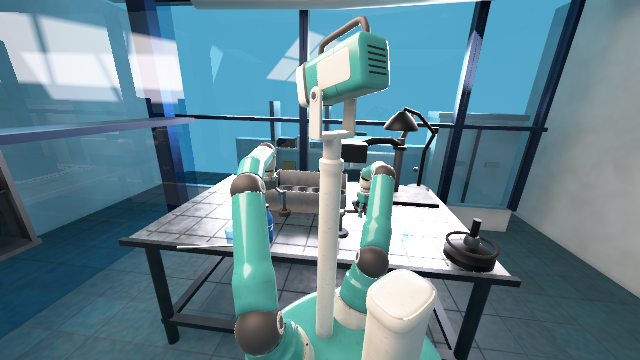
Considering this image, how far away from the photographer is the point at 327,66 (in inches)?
16.82

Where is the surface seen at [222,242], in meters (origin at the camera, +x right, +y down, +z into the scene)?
(-0.537, 0.344, 1.262)

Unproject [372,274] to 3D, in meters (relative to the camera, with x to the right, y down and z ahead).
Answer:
(0.164, 0.296, 0.717)

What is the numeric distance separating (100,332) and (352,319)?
6.620 ft

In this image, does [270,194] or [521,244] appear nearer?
[270,194]

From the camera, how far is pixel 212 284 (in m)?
2.087

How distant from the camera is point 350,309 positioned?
2.325 feet

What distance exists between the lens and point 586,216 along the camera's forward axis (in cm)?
256.3

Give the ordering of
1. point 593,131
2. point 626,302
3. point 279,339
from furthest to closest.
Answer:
1. point 593,131
2. point 626,302
3. point 279,339

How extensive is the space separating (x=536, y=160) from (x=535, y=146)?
2.950 feet

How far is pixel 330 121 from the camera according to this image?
283.5 cm

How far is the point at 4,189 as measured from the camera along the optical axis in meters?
1.173

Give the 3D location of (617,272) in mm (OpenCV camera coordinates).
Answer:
(2916, 907, 2245)

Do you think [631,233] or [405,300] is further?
[631,233]

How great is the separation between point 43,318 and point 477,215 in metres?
4.461

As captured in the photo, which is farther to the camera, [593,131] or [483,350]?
[593,131]

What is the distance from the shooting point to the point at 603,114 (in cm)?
245.8

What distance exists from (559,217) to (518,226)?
1.532 ft

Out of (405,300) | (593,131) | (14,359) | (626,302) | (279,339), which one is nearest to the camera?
(405,300)

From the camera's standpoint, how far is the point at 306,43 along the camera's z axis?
2598mm

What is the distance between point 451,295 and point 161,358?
2.269 meters

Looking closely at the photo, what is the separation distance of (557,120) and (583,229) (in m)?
1.404

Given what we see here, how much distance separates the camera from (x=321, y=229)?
1.859 feet
